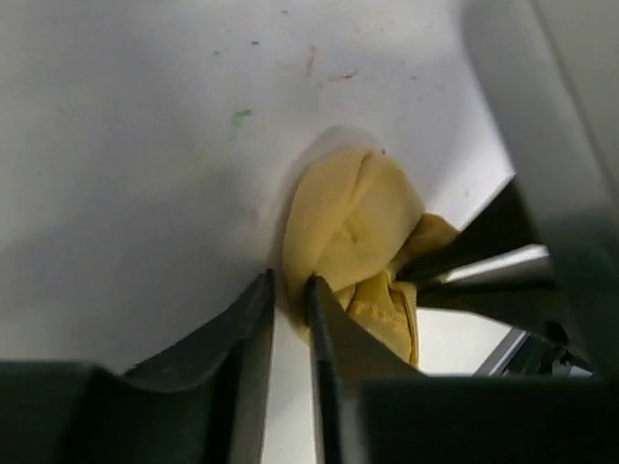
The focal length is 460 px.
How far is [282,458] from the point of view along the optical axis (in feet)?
0.604

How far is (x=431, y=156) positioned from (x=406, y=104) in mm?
32

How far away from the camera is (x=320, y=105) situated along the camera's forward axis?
14.9cm

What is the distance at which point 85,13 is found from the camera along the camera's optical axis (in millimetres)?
96

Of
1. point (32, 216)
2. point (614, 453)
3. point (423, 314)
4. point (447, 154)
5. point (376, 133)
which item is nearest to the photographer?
point (614, 453)

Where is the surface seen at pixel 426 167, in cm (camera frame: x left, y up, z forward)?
(-5.1, 2.8, 20.3)

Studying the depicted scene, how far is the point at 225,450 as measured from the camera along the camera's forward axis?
0.068 meters

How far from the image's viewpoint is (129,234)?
0.380 feet

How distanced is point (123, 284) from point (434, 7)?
151mm

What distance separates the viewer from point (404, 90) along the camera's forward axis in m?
0.177

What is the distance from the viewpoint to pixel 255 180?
13.9 cm

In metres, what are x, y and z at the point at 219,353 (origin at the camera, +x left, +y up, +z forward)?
(0.016, -0.022, 0.084)

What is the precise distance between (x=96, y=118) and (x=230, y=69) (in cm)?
3.8

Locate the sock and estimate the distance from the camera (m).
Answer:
(355,224), 0.158 m

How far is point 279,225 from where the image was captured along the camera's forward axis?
151 millimetres

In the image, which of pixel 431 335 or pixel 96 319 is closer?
pixel 96 319

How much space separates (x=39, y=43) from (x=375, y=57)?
107 millimetres

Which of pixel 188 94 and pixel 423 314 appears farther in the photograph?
pixel 423 314
